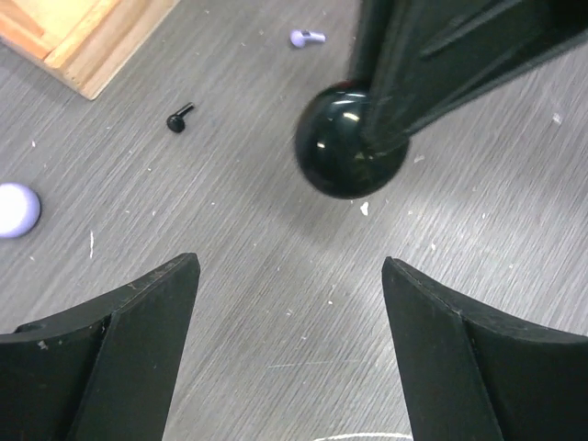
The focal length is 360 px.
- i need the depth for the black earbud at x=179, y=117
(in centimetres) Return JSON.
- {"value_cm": 32.9}
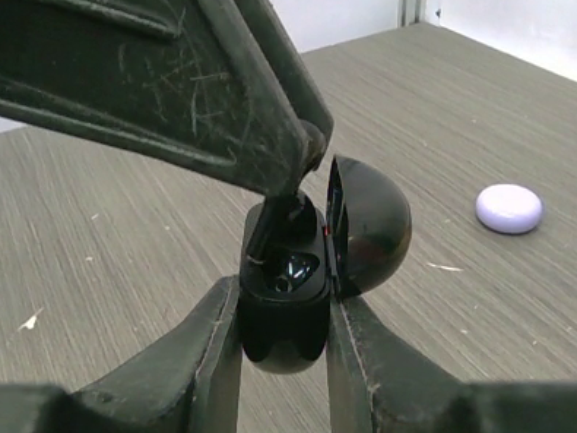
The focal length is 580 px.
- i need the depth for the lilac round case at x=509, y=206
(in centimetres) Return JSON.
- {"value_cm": 43.2}
